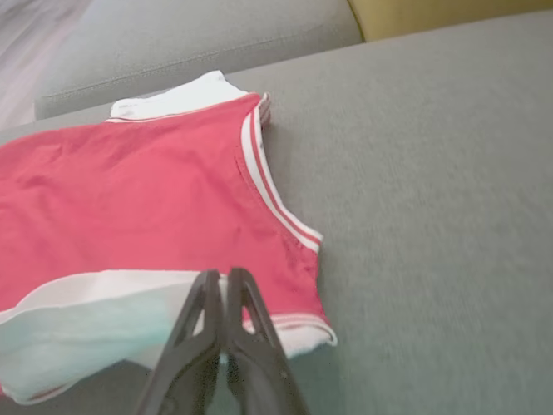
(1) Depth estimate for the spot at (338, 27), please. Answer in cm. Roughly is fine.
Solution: Around 66 cm.
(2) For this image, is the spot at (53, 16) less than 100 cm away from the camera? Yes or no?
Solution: No
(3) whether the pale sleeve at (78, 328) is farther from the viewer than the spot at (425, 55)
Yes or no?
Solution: No
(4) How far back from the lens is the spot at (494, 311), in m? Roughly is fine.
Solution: I'd estimate 0.22 m.
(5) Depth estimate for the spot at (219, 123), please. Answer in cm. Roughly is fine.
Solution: Looks like 37 cm.
